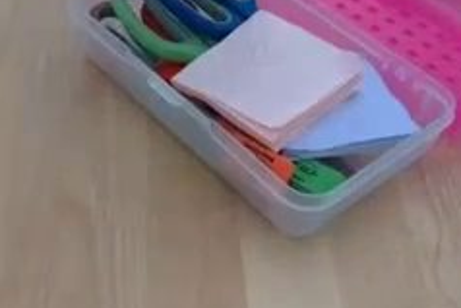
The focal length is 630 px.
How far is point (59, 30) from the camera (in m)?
0.412
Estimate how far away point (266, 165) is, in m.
0.310
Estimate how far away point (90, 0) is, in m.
0.379
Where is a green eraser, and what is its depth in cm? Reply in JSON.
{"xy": [314, 179], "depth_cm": 31.1}
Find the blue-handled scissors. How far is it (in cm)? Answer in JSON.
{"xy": [202, 20], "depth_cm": 36.4}
